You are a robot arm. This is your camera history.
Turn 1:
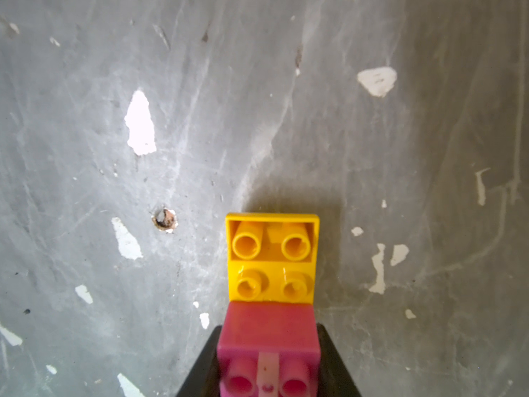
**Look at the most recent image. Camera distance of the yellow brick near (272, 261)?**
8.3 cm

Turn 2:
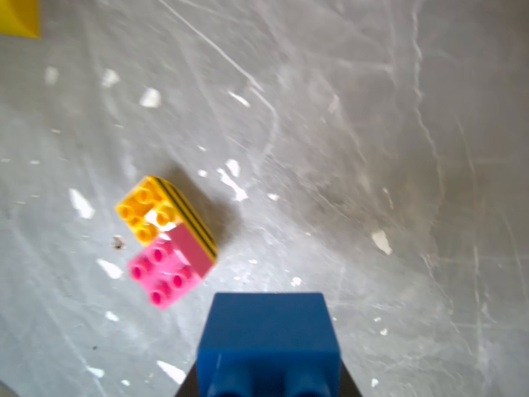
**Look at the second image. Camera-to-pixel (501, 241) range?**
13.8 cm

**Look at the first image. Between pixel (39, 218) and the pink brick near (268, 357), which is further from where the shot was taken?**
Pixel (39, 218)

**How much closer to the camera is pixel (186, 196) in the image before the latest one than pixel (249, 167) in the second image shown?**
5.0 cm

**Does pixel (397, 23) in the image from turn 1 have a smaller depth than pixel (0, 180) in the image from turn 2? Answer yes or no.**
Yes

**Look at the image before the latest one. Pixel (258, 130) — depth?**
9.5 cm

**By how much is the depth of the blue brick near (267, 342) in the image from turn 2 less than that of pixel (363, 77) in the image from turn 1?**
2.9 cm

